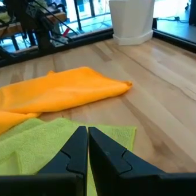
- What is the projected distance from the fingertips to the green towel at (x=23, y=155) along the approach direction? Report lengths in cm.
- ~13.9 centimetres
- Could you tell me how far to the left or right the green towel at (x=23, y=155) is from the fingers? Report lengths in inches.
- left 3.4 inches
